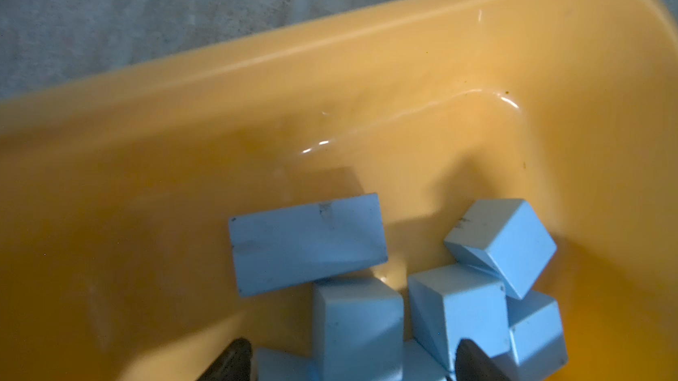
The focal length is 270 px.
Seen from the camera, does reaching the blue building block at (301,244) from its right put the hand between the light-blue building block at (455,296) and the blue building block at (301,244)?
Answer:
yes
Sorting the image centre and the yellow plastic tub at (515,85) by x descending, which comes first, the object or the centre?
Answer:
the object
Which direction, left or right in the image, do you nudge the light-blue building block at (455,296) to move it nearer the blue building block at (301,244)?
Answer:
left
